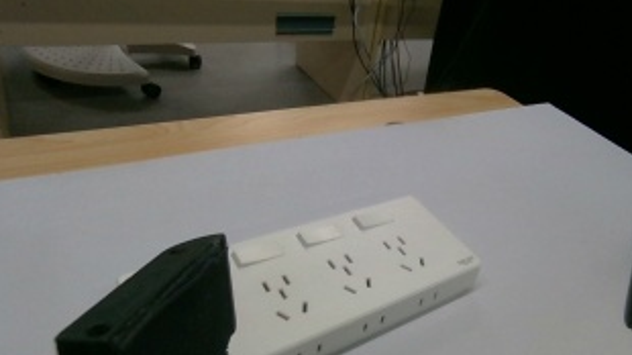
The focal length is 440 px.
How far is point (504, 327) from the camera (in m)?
0.303
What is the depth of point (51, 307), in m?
0.253
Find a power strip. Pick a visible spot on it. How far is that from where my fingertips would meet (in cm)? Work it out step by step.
Where the fingertips would meet: pixel (421, 254), depth: about 11.4 cm
Power strip: pixel (345, 286), depth: about 27.1 cm
Ahead = object depth - fingertip depth = 27.1 - 11.4 = 15.7 cm
Right of the fingertips: about -3.3 cm
Down from the fingertips: about 3.0 cm
Straight-line distance = sqrt(ahead^2 + right^2 + down^2) = sqrt(15.7^2 + (-3.3)^2 + 3.0^2) = 16.3 cm
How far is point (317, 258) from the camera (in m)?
0.284
